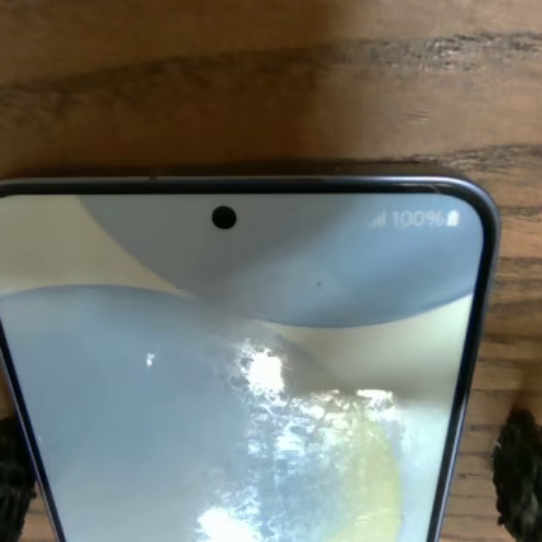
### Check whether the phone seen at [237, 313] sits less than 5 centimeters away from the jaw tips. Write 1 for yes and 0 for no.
1

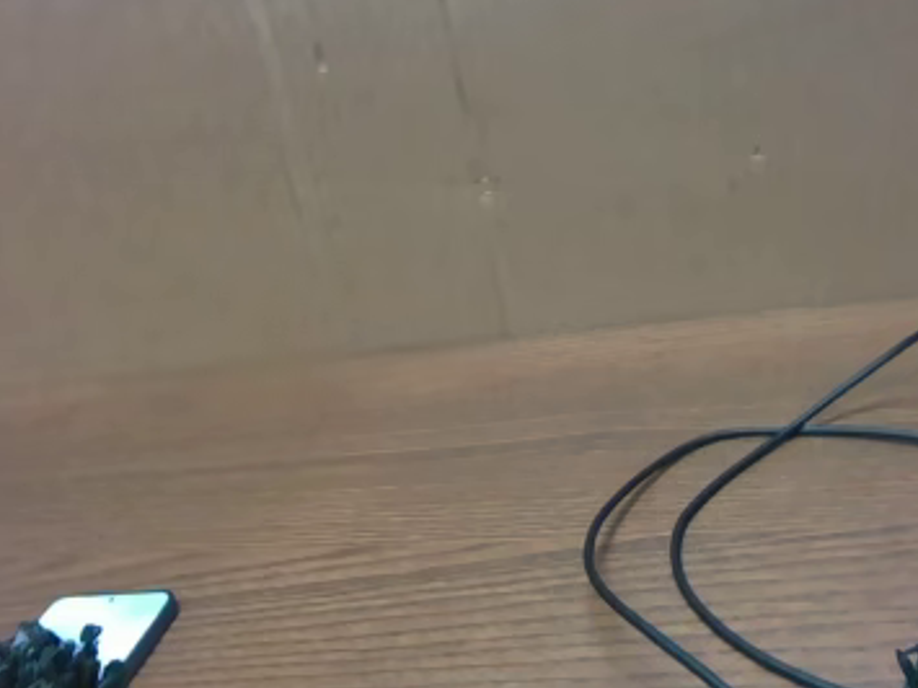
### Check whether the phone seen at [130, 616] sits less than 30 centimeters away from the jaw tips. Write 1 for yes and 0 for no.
0

